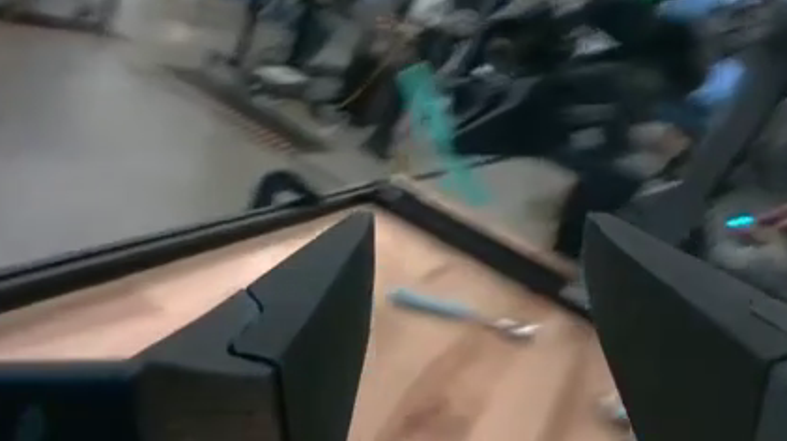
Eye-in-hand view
### Fingertips: closer than 20 cm to the teal handle at (440, 137)?
No

